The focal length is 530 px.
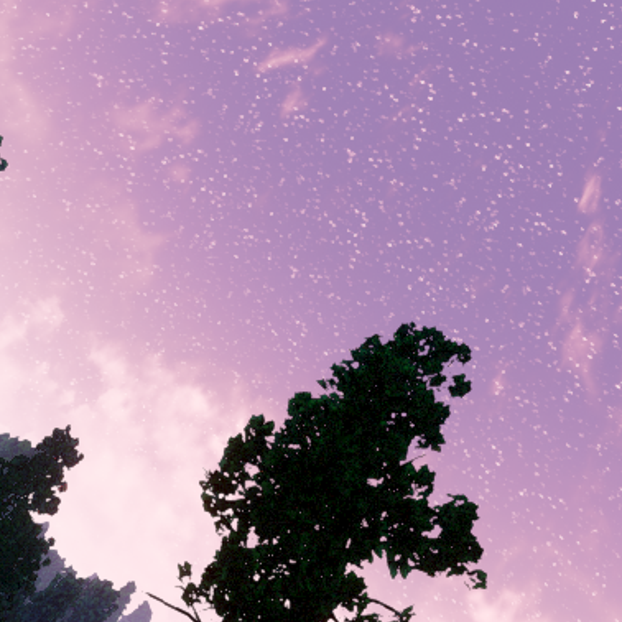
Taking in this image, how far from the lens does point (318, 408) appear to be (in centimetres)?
2720

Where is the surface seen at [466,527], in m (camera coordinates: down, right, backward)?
(11.40, 7.95, -27.45)

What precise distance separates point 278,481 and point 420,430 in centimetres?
1312

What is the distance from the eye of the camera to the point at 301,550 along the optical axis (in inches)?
982

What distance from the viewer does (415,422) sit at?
3567cm

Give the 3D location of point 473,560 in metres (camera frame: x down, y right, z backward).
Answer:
(12.76, 8.08, -26.63)

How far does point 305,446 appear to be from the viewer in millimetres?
29857

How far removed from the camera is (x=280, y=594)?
2975 centimetres

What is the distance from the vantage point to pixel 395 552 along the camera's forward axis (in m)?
27.0

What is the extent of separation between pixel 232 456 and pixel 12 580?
55.8 m

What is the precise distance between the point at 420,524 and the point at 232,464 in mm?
10070

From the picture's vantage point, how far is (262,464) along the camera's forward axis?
104 ft

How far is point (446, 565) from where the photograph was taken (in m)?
27.0

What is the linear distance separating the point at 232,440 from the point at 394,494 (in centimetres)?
945

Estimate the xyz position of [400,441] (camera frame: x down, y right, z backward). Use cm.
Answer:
(706, 460, -2786)

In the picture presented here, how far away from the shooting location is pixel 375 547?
31099 mm
